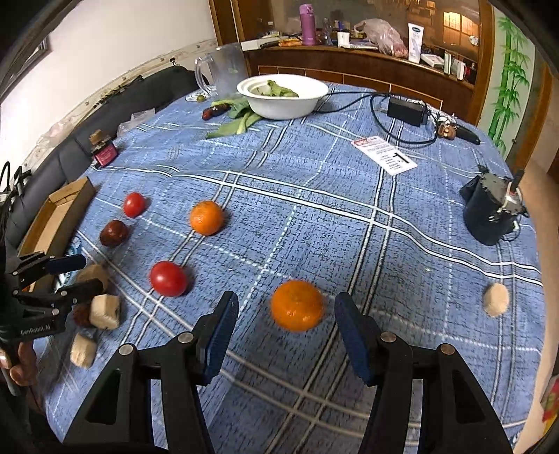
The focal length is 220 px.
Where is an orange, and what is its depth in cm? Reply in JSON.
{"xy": [297, 305], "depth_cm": 12.6}
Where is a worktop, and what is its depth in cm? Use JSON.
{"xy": [314, 209], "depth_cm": 19.6}
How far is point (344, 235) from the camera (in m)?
0.176
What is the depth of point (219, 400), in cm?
11.2
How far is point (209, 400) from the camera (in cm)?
11.2
